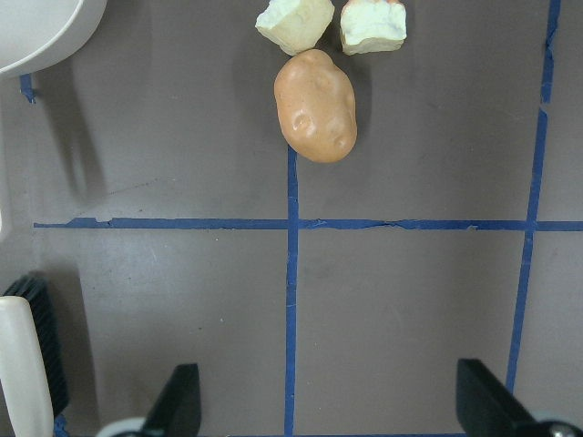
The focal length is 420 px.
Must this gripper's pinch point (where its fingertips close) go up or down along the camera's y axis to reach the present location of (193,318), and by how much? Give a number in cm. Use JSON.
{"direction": "down", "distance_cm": 4.3}

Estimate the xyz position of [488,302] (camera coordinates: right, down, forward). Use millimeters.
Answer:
(200, 87, 435)

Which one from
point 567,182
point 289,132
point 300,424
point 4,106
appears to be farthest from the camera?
point 300,424

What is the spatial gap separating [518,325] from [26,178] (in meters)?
0.510

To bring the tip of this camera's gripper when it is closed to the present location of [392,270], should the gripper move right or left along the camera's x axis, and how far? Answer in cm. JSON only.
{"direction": "right", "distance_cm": 8.7}

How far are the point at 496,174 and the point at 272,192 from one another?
0.712 feet

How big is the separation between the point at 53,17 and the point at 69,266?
22.9 centimetres

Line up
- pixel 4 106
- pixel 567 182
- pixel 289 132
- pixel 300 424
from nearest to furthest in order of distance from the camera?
pixel 289 132 < pixel 4 106 < pixel 567 182 < pixel 300 424

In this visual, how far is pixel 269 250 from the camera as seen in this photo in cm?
41.7

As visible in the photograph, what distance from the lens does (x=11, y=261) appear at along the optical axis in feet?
1.355

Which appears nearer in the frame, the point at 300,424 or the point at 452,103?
the point at 452,103

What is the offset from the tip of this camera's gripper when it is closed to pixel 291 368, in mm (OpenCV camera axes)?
(-14, 99, 282)

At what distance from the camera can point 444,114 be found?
1.302 ft

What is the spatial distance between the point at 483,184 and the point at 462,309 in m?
0.130

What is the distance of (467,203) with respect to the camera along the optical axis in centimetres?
41.4

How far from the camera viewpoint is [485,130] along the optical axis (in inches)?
15.78

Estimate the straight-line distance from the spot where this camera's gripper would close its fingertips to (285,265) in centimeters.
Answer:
26.2

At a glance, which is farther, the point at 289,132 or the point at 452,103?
the point at 452,103

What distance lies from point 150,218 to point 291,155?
0.149 m

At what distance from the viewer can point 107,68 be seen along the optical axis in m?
0.382

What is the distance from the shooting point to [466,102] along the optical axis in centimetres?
39.6

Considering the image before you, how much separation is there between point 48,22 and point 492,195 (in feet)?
1.439

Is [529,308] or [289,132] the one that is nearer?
[289,132]

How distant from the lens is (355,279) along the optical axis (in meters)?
0.426

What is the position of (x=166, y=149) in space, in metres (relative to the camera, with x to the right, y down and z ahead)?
(-0.119, -0.064, 0.396)

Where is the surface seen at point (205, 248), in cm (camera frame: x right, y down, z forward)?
(-8.6, 3.0, 41.6)

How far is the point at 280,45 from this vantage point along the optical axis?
0.359 m
